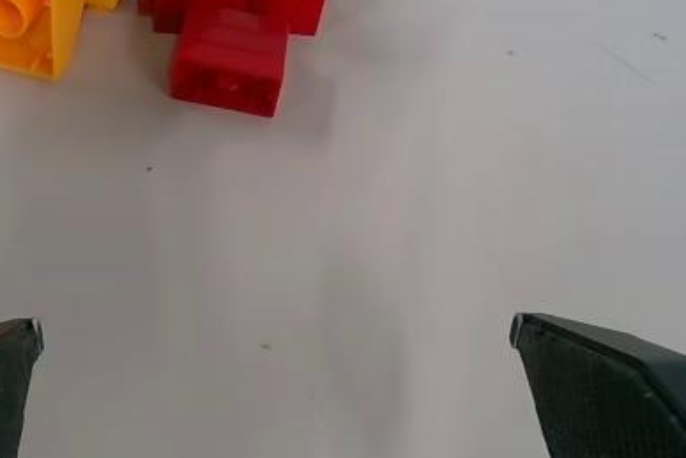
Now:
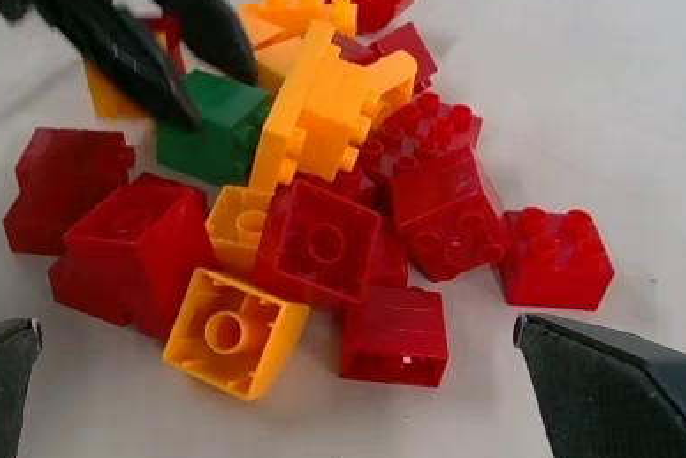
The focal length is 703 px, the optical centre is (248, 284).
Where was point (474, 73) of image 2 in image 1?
out of view
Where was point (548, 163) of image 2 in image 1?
out of view
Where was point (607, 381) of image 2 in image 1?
on the gripper
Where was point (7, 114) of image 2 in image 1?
out of view
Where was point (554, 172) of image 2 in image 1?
out of view
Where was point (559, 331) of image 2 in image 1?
on the gripper
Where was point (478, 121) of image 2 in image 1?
out of view
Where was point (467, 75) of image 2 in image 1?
out of view
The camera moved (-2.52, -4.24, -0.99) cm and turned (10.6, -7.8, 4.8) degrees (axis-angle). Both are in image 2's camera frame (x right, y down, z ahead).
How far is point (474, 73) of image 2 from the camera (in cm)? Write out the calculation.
Match in image 1: out of view, so can't triangulate
Depth: about 34.2 cm
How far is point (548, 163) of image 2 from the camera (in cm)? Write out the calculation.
Match in image 1: out of view, so can't triangulate
Depth: about 28.9 cm
